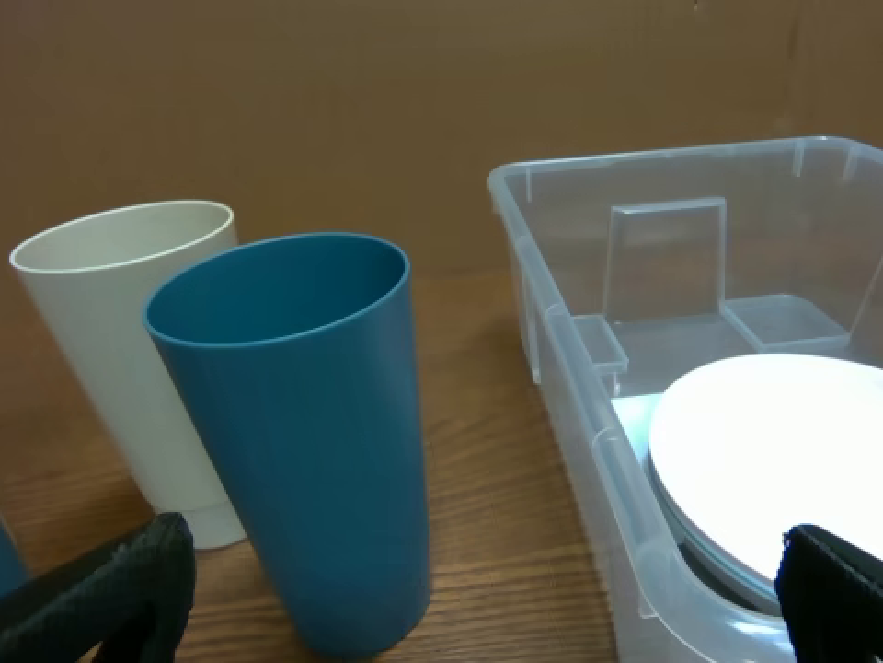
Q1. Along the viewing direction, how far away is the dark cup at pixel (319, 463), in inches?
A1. 7.7 in

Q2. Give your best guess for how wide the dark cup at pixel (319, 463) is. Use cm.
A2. 7.4 cm

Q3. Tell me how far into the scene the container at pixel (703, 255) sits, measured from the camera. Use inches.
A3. 18.8 in

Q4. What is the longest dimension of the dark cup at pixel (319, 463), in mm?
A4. 175 mm

